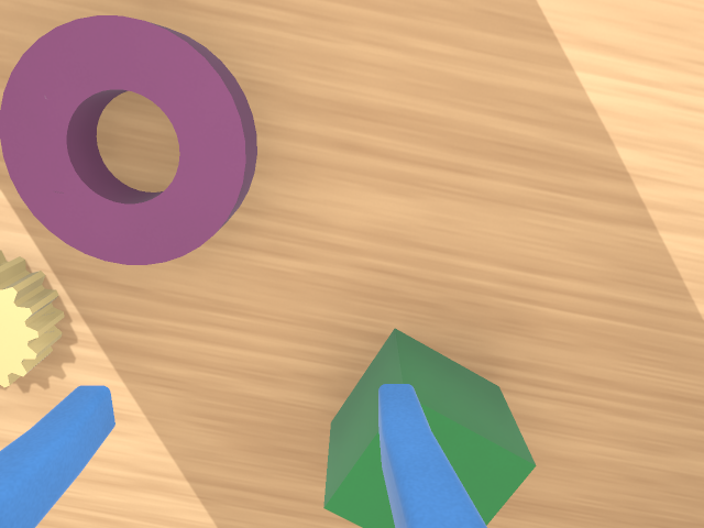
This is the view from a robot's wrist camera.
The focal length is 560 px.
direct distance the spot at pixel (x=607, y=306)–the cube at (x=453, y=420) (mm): 75
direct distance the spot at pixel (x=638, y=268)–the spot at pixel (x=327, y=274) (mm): 104
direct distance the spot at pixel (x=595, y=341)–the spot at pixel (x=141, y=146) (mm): 166
